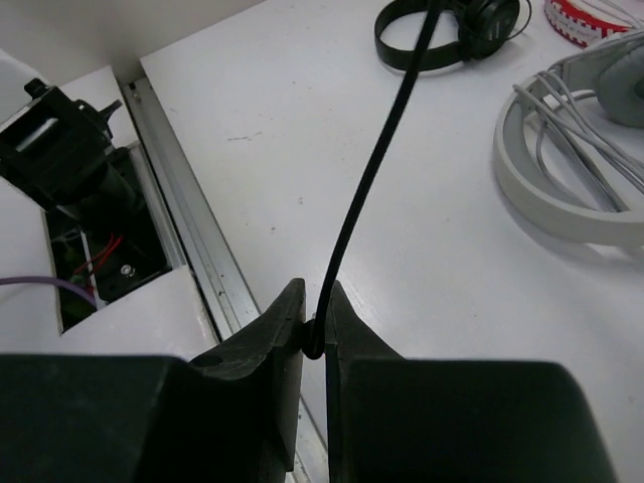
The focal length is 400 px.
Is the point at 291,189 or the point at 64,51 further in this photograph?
the point at 64,51

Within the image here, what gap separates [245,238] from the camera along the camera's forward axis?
15.14 inches

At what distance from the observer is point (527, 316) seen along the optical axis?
30.4 cm

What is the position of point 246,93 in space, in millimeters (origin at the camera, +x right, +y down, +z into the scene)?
(-108, -186, 503)

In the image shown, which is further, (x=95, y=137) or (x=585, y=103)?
(x=585, y=103)

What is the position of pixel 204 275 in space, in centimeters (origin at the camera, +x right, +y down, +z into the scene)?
(-12.1, 3.5, 37.8)

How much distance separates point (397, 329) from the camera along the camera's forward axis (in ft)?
1.03

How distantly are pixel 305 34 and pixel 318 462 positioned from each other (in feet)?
1.90

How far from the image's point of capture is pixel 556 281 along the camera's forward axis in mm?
315

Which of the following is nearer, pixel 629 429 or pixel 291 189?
pixel 629 429

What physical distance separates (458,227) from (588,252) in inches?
4.13

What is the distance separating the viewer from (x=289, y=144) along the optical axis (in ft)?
1.45

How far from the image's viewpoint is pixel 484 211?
358 millimetres

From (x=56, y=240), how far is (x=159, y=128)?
18.7 cm

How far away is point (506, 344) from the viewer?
0.30 m

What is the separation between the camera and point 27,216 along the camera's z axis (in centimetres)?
44.6

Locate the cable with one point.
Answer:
(381, 151)

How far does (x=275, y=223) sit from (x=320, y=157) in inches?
3.61
